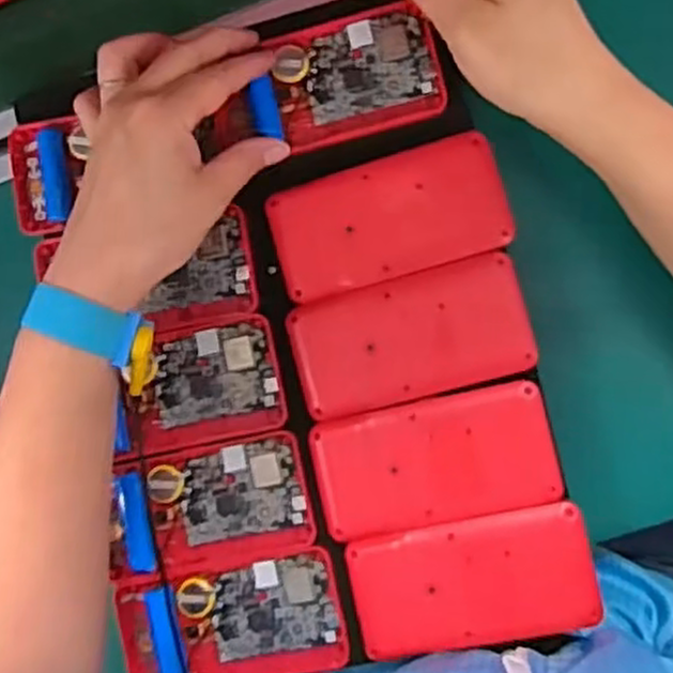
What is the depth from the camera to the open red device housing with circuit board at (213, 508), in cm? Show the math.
Opposite edges: (111, 527), (307, 487)
True size across the view ≈ 10.7 cm
Size in the image = √((307 - 111)² + (527 - 487)²) = 200 px
Focal length ≈ 810 px
Depth = focal length · true size / size in the image = 810 · 10.7 / 200 = 43.3 cm
